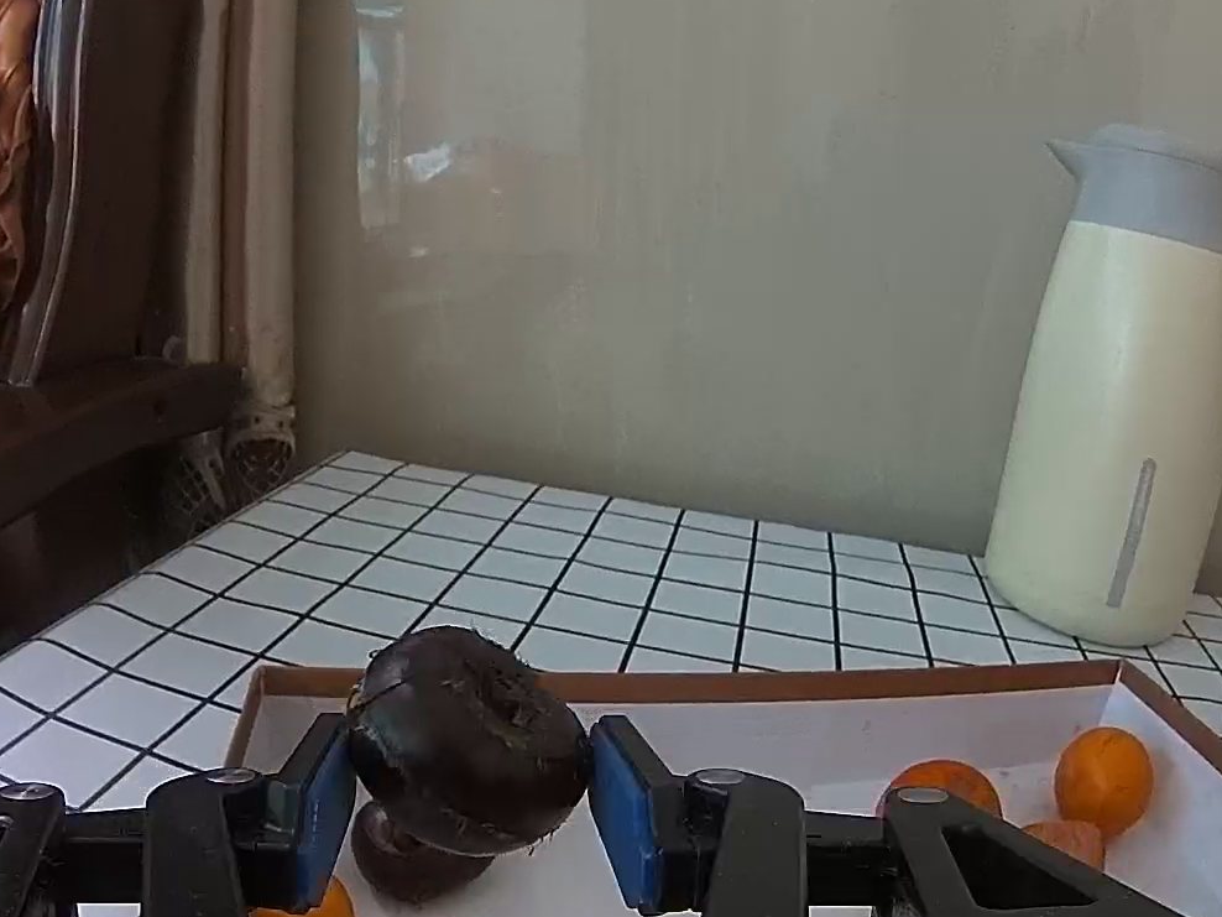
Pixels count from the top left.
the dark round fruit at 458,739 physical width ... 39 mm
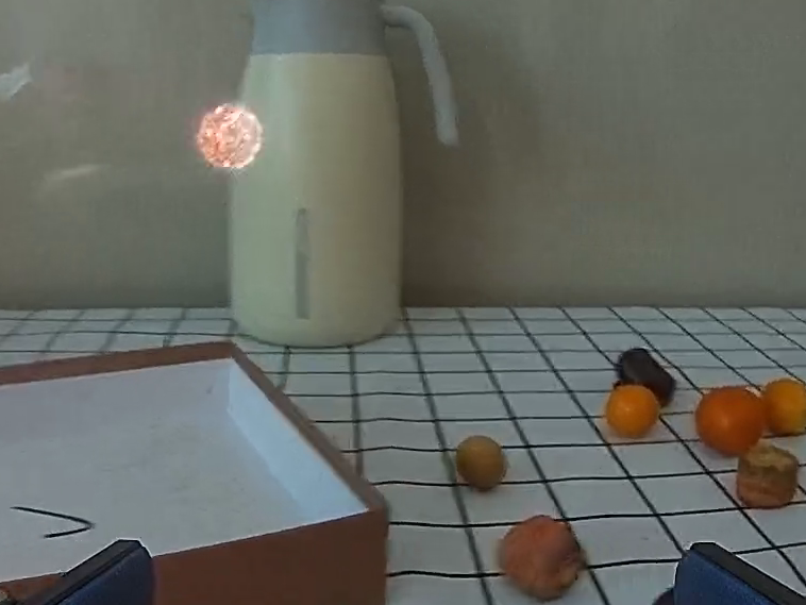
the small brown fruit at 538,551 physical width ... 31 mm
